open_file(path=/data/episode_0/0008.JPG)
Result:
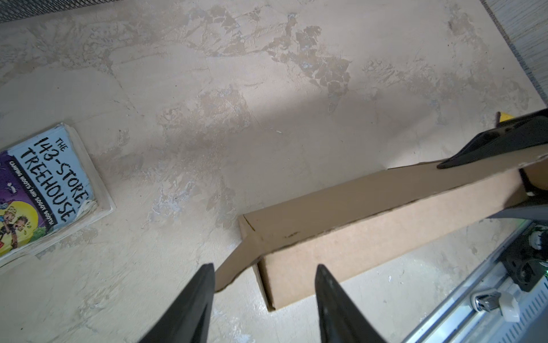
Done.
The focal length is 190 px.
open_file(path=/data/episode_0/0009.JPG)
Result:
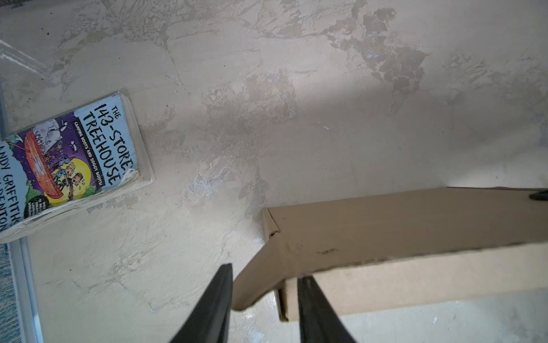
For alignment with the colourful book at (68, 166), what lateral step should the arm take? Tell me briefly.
10.1 inches to the left or so.

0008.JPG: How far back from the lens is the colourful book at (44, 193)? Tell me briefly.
Somewhere near 9.3 inches.

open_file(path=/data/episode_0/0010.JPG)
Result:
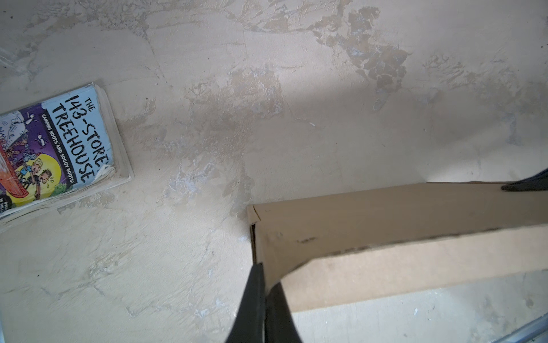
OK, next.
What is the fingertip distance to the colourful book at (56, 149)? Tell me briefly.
Around 11.8 inches to the colourful book at (56, 149).

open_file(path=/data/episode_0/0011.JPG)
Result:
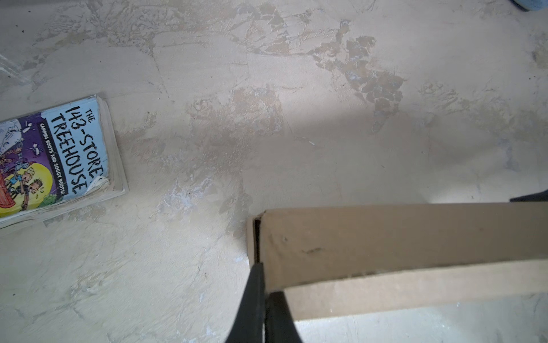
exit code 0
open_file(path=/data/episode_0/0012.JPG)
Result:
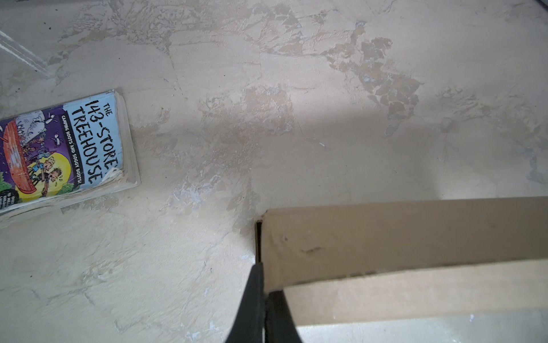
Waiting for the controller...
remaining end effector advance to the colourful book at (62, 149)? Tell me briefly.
Approximately 6.6 inches.

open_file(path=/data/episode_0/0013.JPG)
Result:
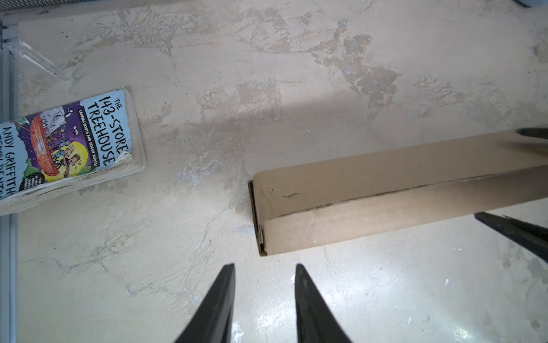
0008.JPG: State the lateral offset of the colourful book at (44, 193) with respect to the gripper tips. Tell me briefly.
Approximately 10.5 inches to the left.

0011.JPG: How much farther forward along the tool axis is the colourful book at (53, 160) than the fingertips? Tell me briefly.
Something like 5.9 inches.

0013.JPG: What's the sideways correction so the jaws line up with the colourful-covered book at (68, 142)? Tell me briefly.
Estimate: 11.0 inches to the left.

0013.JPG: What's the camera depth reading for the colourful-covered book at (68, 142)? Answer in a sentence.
The camera is 11.0 inches from the colourful-covered book at (68, 142).

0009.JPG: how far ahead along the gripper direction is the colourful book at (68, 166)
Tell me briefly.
6.6 inches more.

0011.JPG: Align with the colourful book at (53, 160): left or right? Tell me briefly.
Should be left.

